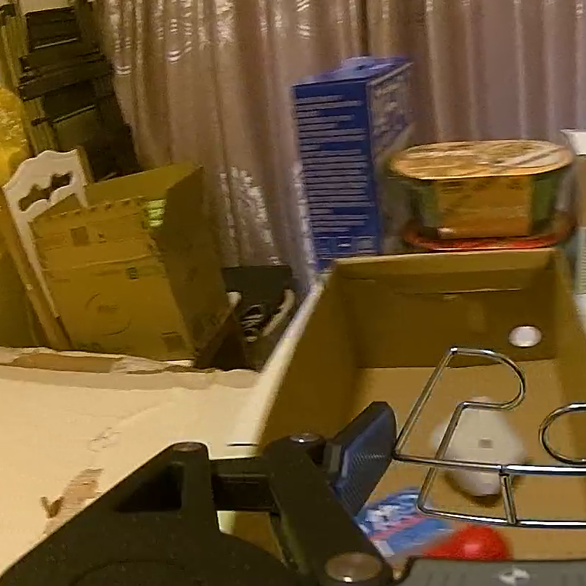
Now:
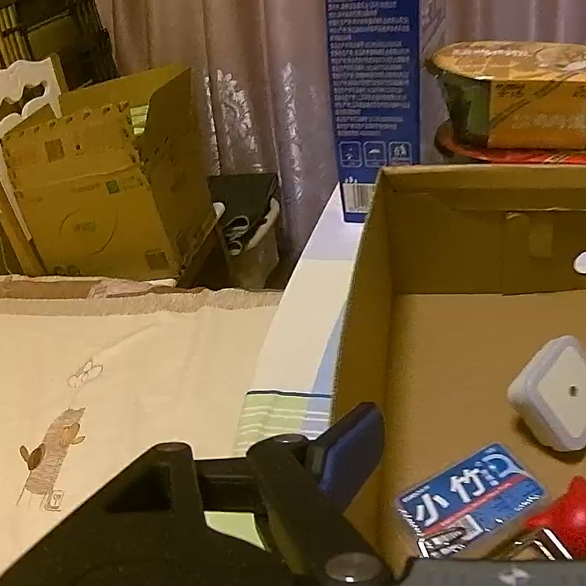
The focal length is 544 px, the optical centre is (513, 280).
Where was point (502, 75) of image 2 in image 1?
[443, 175]
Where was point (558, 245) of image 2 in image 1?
[491, 322]
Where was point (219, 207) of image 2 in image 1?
[234, 296]
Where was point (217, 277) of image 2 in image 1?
[231, 360]
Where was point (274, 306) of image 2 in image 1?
hidden
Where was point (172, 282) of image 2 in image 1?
[188, 362]
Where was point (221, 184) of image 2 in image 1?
[238, 275]
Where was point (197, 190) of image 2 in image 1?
[211, 280]
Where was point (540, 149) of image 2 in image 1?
[488, 237]
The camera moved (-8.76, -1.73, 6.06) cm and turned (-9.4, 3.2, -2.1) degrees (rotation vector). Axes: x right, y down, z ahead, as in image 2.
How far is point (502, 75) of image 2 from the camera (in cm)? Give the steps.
Match in image 1: (443, 175)
Lens distortion: too large to triangulate
Depth by eye: about 46.9 cm
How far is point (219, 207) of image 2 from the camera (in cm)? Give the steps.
Match in image 1: (234, 296)
Lens distortion: too large to triangulate
Depth by eye: about 124.8 cm
